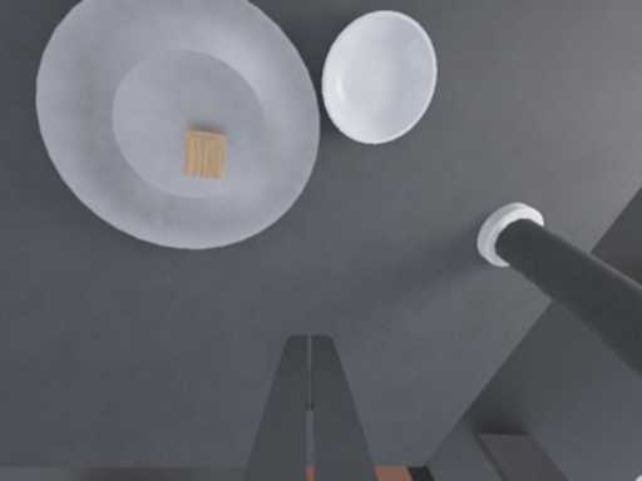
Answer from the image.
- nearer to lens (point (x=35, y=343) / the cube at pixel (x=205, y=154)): The cube at pixel (x=205, y=154).
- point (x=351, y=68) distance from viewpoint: 14.3 in.
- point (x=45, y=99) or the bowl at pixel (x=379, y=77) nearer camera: Point (x=45, y=99).
